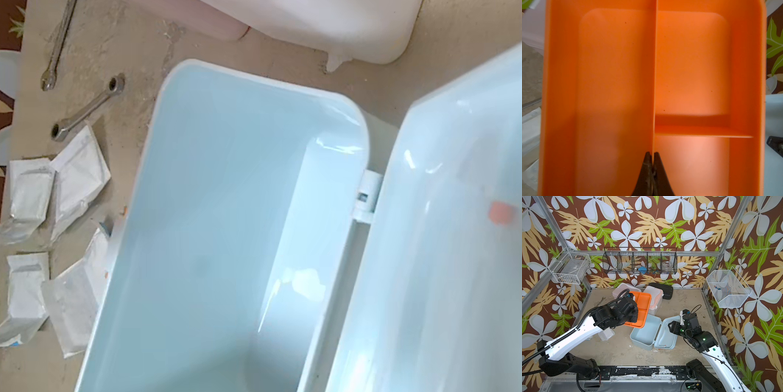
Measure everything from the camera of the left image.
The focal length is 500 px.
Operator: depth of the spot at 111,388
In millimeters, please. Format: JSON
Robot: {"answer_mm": 323}
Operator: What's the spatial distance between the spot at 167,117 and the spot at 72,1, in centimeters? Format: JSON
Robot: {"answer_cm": 49.2}
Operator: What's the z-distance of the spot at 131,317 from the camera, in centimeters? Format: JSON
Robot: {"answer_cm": 33.5}
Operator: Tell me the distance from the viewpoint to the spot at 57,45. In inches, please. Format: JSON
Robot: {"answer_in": 29.1}
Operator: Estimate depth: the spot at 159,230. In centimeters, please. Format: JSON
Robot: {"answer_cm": 33.4}
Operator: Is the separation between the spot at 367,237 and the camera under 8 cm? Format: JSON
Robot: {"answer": false}
